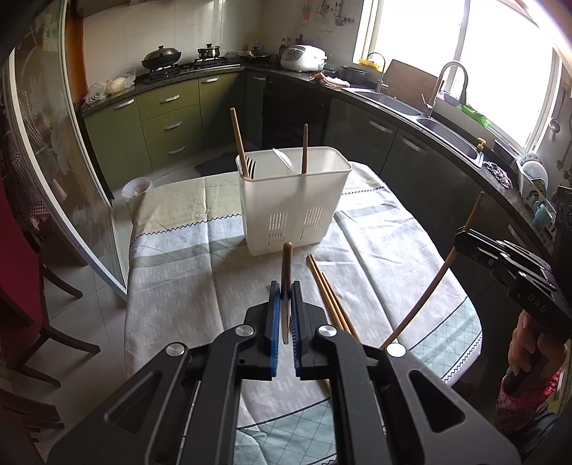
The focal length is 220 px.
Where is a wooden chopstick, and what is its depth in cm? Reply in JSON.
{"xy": [451, 255], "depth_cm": 14.8}
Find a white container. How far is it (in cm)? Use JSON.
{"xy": [285, 207], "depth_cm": 28.5}
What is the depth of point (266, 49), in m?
1.537
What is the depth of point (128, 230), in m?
1.212
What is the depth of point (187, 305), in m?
0.291
